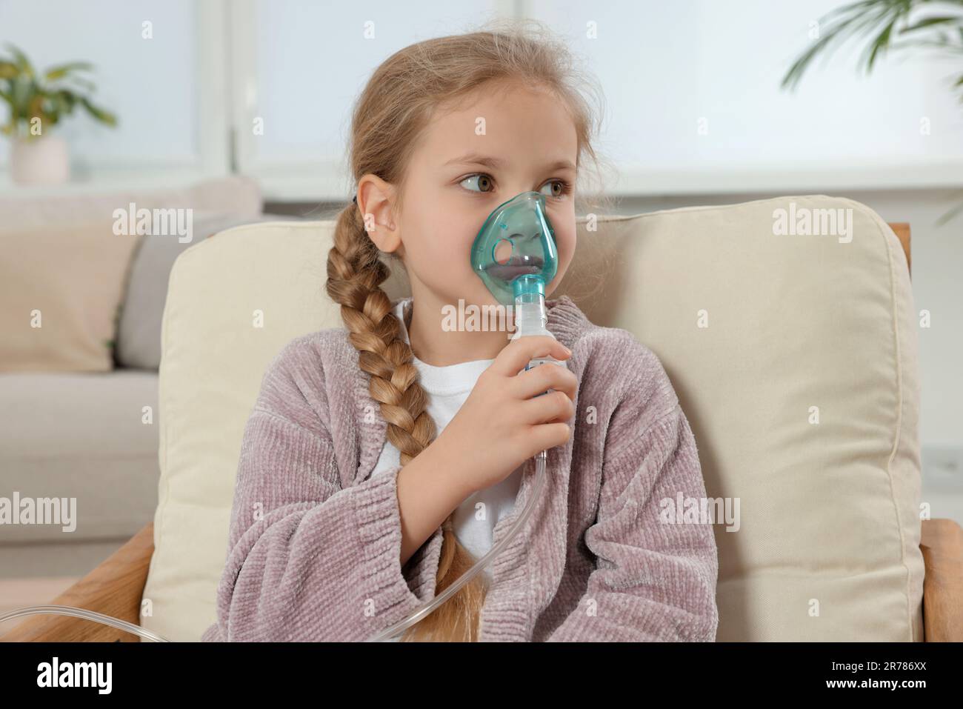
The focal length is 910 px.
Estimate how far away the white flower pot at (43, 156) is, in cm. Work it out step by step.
Edge pixels: (10, 160), (69, 161)
Real span ~ 18.5 cm
Apparent span = sqrt((69 - 10)**2 + (161 - 160)**2) = 59 px
Distance = focal length * real span / apparent span = 910 * 18.5 / 59 = 285.3 cm
